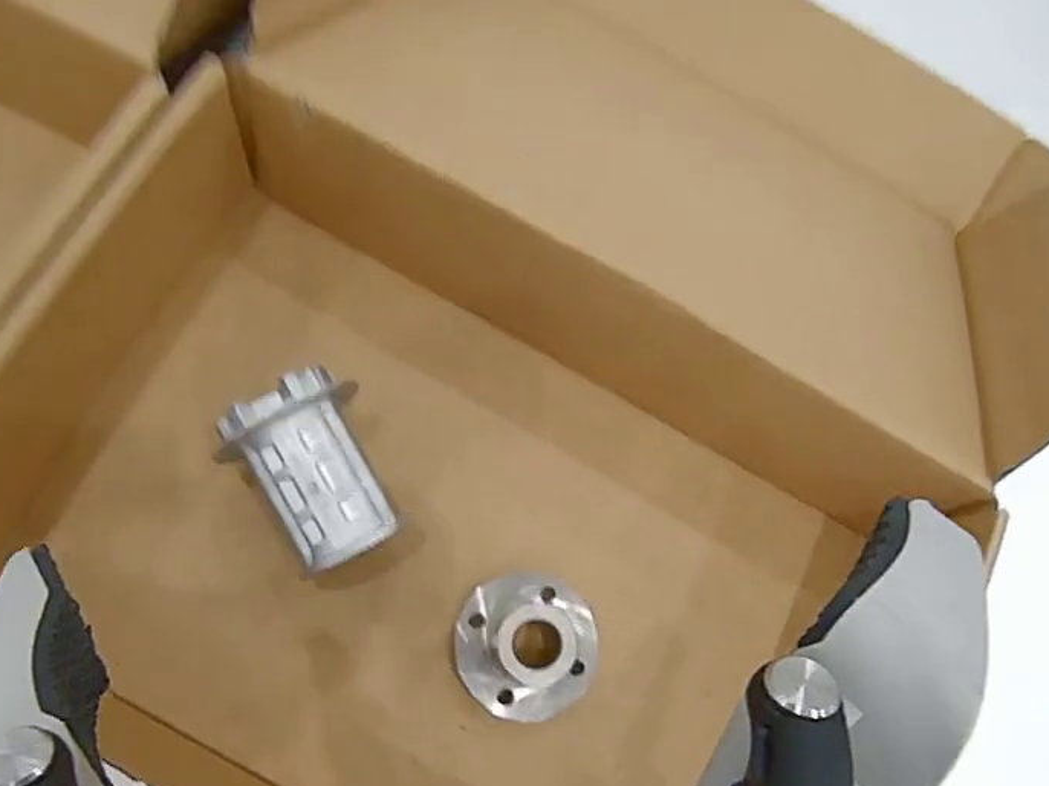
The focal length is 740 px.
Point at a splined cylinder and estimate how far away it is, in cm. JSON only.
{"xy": [312, 488], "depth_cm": 24.5}
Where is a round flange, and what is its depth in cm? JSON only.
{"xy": [529, 647], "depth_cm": 27.8}
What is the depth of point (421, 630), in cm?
28.4
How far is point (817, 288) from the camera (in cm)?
31.4
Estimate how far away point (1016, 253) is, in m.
0.357
